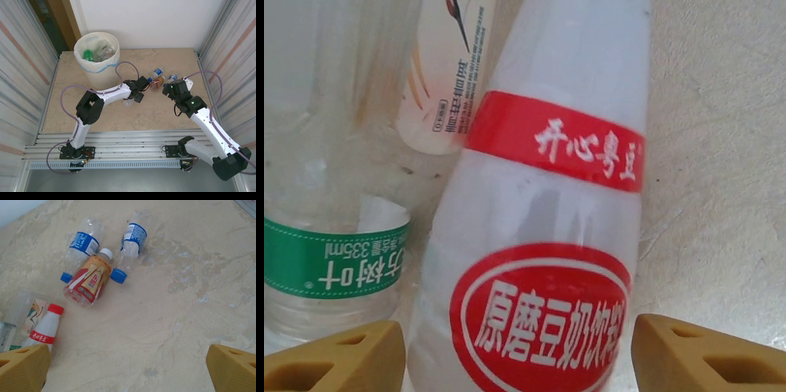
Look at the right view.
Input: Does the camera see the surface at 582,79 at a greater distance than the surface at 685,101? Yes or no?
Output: No.
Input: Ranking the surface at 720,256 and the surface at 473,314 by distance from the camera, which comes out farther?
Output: Given the surface at 720,256 and the surface at 473,314, the farther one from the lens is the surface at 720,256.
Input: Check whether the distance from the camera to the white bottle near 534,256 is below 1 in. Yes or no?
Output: No.
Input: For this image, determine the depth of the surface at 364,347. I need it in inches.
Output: From the viewpoint of this photo, the surface at 364,347 is 3.0 in away.
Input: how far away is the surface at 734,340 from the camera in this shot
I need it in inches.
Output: The surface at 734,340 is at a depth of 3.0 in.
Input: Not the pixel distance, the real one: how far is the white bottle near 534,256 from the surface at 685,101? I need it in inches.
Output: distance from the white bottle near 534,256 to the surface at 685,101 is roughly 3.0 in
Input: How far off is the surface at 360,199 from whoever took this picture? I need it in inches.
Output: The range from the camera to the surface at 360,199 is 3.6 in.
